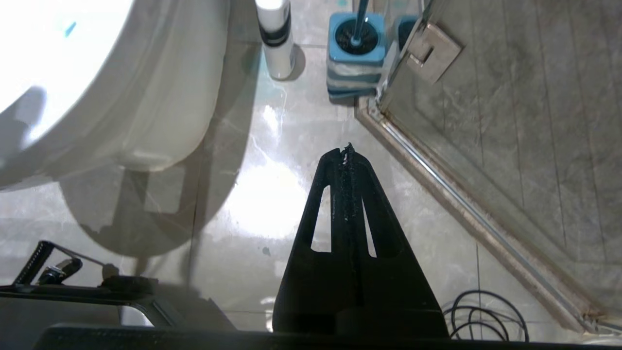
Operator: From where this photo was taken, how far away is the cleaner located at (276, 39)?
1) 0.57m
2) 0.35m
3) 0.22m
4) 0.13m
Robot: 1
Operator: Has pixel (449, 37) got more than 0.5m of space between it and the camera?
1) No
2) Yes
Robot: 1
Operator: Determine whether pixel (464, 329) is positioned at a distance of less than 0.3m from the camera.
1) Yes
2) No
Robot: 2
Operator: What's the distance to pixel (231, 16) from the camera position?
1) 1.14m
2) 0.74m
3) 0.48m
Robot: 2
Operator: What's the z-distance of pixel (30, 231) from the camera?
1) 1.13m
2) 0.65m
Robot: 2
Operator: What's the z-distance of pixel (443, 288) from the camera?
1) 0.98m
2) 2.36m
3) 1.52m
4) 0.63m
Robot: 4
